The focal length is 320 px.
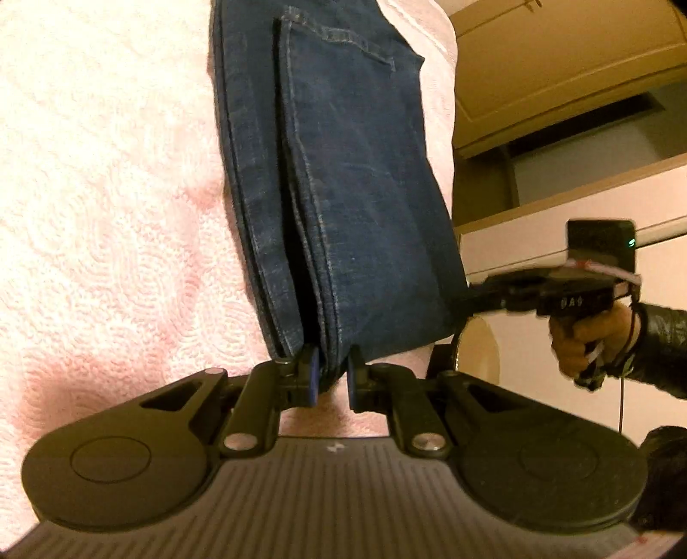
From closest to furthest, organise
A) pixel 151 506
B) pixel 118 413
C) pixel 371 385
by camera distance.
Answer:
pixel 151 506 < pixel 118 413 < pixel 371 385

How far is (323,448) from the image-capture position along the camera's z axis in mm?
66

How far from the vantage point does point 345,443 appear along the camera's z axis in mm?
67

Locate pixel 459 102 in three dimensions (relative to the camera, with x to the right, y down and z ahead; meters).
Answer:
(0.755, -1.191, 1.728)

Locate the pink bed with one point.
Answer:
(107, 194)

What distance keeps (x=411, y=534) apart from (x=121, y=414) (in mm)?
76

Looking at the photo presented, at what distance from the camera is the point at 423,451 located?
0.064 meters

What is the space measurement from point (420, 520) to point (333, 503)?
17 millimetres

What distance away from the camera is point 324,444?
6.7 cm

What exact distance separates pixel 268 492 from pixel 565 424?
7.4 centimetres

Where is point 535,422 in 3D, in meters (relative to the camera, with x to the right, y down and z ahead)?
(0.050, 0.035, 0.067)

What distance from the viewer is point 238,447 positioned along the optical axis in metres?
0.065

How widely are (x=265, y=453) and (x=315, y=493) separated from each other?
0.018 meters

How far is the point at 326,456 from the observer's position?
0.063 meters

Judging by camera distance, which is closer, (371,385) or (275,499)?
(275,499)

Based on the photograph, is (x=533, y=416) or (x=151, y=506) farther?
(x=533, y=416)

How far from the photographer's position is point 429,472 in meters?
0.058

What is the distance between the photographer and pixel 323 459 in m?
0.063

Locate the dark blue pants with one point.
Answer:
(344, 172)
